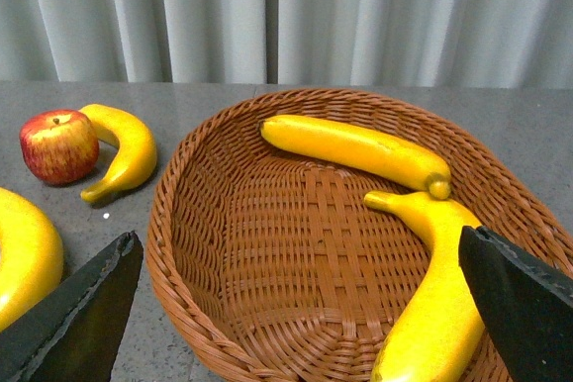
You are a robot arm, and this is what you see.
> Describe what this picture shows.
A brown wicker basket with two bananas in it sits on a grey surface, with an apple and more yellow fruit to its left and dark gripper fingers at the edges.
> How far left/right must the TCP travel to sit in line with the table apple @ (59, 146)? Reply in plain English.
The horizontal offset in the image from the tool tip to the table apple @ (59, 146) is 19.3 centimeters to the left.
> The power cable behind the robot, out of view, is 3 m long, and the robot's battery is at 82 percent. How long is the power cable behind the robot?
The power cable is 3 m long.
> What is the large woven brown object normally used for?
It is a basket, normally used for holding or carrying things such as fruit.
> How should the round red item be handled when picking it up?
Gently, to avoid bruising it.
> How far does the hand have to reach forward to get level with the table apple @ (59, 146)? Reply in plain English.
Along the gripper's pointing direction, the table apple @ (59, 146) lies ahead of the fingertips by 24.3 centimeters.
